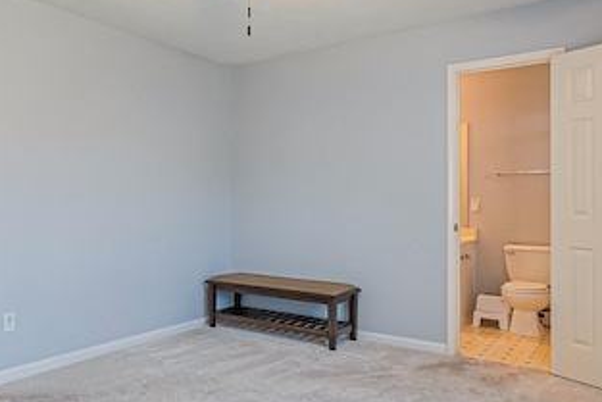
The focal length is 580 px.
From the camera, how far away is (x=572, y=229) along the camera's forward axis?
379 centimetres

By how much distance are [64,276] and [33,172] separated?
2.39ft

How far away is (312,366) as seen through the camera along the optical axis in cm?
389

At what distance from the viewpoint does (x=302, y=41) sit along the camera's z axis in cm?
453

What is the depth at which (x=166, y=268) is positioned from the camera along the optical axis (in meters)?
4.54

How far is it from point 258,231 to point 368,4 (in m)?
2.23

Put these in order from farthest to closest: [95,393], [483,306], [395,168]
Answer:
[483,306]
[395,168]
[95,393]

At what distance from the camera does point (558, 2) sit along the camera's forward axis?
12.7ft

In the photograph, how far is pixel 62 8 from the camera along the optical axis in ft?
11.6

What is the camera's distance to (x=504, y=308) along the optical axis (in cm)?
527

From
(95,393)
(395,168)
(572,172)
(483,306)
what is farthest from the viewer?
(483,306)

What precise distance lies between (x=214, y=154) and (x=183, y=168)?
1.43 feet

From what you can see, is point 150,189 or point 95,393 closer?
point 95,393

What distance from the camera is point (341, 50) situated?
15.3ft

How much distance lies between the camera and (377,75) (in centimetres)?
452

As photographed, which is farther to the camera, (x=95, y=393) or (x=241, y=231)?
(x=241, y=231)

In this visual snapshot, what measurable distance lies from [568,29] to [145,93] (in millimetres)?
2881

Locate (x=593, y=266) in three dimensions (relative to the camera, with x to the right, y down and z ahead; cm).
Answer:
(166, 37, 371)

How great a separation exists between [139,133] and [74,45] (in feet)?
2.80

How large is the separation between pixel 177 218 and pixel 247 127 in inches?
43.2

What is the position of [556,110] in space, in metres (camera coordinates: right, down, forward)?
(1.54, -0.57, 3.86)

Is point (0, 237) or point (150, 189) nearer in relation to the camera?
point (0, 237)

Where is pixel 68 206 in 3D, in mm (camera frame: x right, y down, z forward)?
(-1566, 40, 3688)
